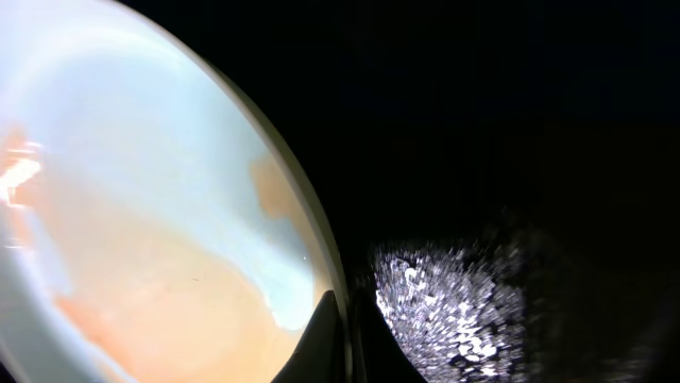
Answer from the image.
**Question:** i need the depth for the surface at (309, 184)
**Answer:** About 11.8 centimetres

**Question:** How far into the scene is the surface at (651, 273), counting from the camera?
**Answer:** About 9.6 centimetres

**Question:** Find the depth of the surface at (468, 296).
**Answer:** About 11.3 centimetres

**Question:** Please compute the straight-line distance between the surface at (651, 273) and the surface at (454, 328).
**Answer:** About 5.8 centimetres

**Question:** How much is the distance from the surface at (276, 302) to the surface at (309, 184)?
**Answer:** About 4.5 centimetres

